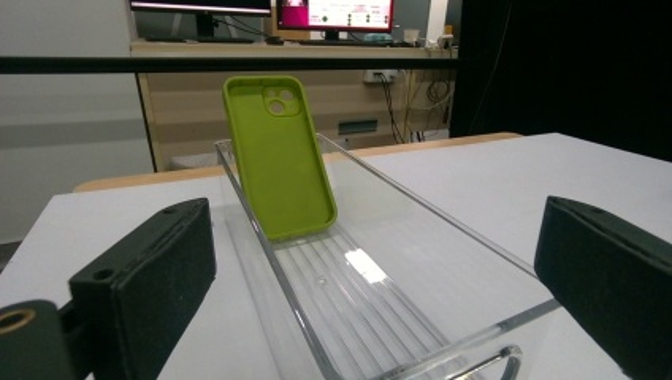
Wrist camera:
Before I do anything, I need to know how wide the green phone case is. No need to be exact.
77 millimeters
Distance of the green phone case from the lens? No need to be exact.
309 millimeters
